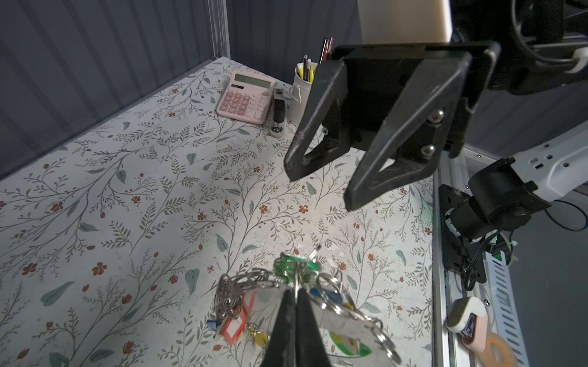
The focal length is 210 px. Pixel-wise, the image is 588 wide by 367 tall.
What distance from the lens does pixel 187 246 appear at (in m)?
0.323

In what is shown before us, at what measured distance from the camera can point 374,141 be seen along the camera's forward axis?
105 mm

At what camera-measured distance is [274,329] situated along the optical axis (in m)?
0.071

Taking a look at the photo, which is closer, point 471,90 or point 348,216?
point 471,90

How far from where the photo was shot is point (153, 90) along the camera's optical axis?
55.3 cm

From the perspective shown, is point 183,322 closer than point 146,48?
Yes

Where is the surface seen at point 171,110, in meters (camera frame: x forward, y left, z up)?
(0.492, 0.293, 0.163)

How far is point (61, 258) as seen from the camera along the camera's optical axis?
0.286m

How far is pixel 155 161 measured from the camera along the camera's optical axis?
40.4cm

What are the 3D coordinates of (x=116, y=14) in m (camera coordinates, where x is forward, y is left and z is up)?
(0.414, 0.357, 0.318)

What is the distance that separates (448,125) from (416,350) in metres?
0.315

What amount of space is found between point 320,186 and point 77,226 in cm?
40.8

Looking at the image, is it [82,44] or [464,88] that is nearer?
[464,88]

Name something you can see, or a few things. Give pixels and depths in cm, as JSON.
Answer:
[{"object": "black stapler", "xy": [279, 111], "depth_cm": 46.8}]

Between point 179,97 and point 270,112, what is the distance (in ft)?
0.765

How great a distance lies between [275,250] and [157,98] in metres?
0.459

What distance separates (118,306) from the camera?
266 millimetres

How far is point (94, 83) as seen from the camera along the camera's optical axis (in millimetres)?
425
